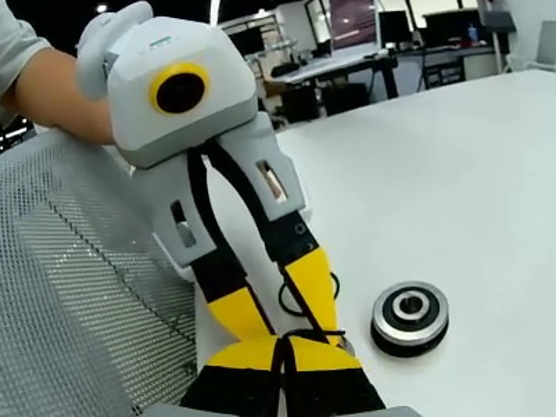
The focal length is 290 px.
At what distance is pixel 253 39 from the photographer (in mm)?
2921

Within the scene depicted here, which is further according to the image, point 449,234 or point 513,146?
point 513,146

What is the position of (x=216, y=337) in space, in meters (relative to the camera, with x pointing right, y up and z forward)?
(-0.041, -0.087, 0.182)

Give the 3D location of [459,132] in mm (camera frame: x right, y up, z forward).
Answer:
(256, 104, 347)

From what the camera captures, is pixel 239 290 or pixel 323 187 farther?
pixel 323 187

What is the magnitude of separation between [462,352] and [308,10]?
17.483 feet

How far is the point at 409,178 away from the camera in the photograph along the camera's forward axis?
0.284 metres

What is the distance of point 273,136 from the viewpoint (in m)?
0.162

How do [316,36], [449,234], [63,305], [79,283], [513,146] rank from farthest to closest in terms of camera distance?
[316,36] → [513,146] → [449,234] → [79,283] → [63,305]

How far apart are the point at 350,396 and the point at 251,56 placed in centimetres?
344.0

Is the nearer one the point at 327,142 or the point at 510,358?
the point at 510,358

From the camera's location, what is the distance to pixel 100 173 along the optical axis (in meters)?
0.252

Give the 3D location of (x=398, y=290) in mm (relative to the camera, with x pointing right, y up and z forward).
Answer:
(68, -47, 152)

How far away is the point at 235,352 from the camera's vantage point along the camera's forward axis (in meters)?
0.091

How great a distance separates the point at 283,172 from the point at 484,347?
14.7 centimetres

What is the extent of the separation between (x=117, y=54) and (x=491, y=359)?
0.802 feet

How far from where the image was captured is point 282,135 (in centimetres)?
56.5

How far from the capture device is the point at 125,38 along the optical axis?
11.8cm

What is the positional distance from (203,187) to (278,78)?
66.2 cm

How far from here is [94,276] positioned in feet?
0.602

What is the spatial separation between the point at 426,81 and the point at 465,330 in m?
1.991

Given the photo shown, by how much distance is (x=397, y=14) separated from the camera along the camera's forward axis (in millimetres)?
2003

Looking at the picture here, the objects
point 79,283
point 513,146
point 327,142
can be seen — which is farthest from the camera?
point 327,142
